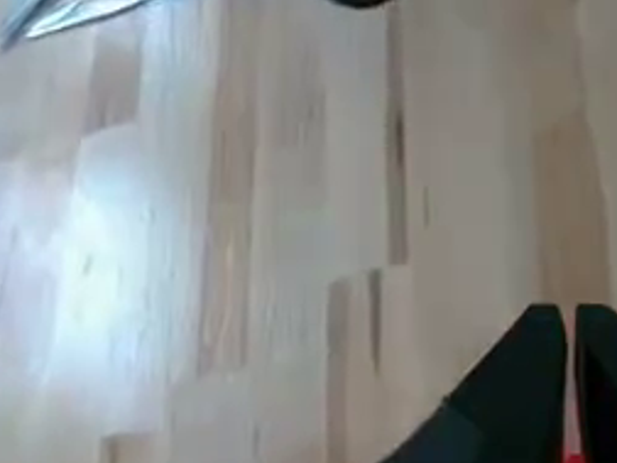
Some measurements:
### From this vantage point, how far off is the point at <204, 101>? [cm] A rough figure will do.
47cm.

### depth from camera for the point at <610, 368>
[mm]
78mm.

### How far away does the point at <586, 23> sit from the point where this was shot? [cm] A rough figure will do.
34cm.

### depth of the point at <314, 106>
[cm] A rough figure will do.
42cm.

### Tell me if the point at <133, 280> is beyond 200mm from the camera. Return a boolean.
True

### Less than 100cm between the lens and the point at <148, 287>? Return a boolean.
True

